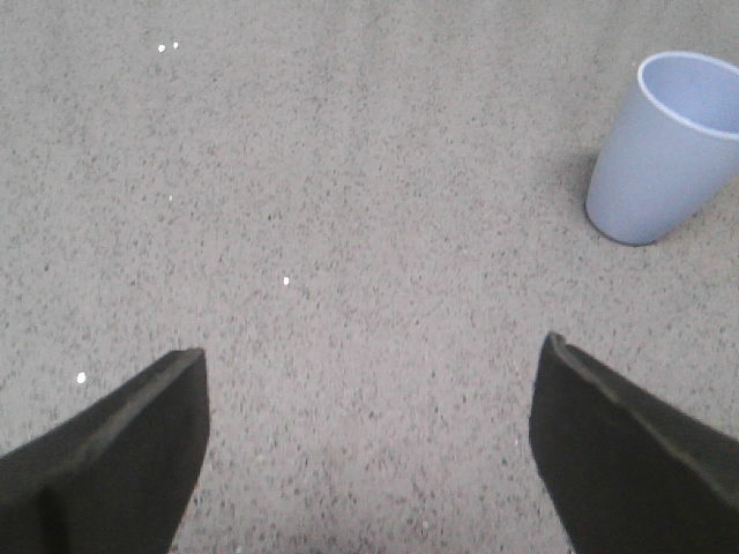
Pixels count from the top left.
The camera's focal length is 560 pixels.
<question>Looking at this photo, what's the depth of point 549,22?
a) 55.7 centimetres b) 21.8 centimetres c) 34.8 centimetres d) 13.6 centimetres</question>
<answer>a</answer>
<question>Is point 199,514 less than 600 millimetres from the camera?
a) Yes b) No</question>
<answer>a</answer>
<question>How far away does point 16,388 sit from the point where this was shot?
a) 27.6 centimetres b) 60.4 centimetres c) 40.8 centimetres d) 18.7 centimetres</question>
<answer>a</answer>
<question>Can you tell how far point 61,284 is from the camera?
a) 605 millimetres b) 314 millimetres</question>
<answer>b</answer>
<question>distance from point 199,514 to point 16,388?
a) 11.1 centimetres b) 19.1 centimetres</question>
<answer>a</answer>
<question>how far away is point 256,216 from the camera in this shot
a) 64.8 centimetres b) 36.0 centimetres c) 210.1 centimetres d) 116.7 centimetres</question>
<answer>b</answer>
